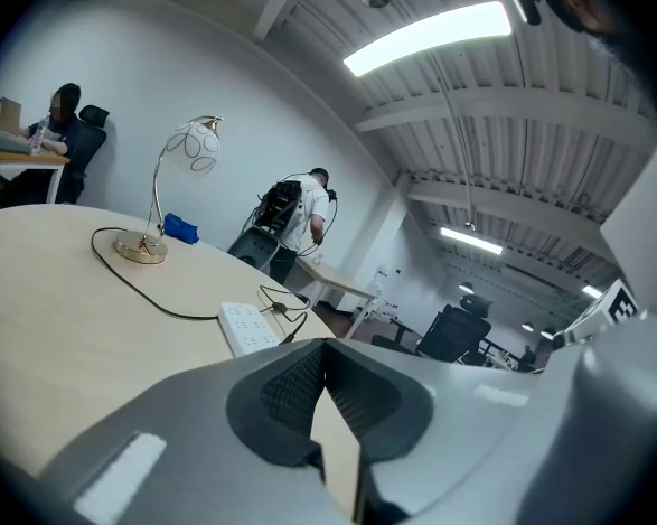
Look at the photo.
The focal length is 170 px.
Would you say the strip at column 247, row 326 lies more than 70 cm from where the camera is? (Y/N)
N
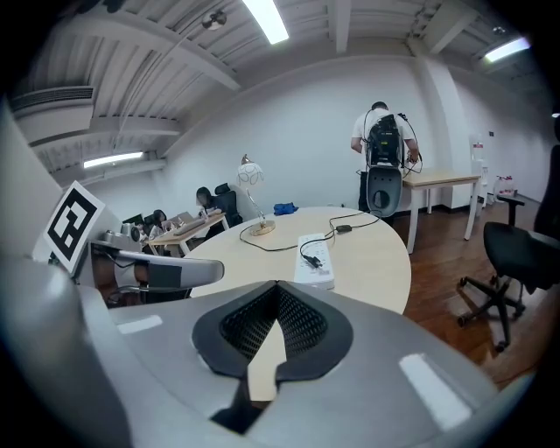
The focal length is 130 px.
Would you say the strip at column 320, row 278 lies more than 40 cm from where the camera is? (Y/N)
N
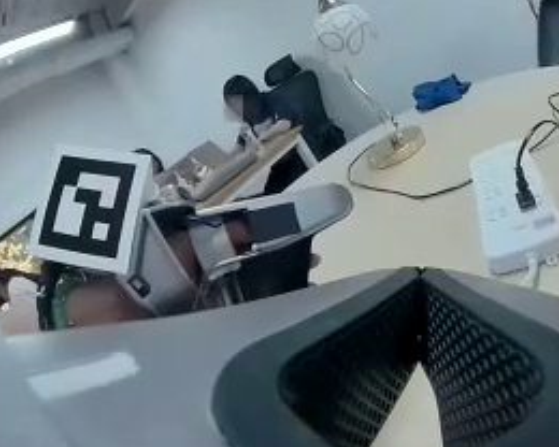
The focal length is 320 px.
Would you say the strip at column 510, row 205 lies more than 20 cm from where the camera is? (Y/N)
Y
